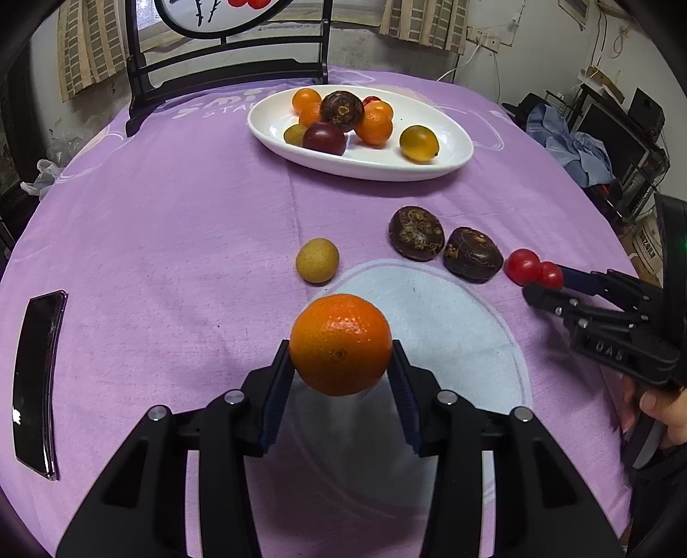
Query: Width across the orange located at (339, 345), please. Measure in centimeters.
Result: Something like 4 cm.
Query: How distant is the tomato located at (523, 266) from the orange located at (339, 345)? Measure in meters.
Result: Approximately 0.16 m.
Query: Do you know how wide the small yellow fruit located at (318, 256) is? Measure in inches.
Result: Around 1 in across.
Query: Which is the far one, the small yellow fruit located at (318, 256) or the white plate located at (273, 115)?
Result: That's the white plate.
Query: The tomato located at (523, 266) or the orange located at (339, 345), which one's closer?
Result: It looks like the orange is nearer.
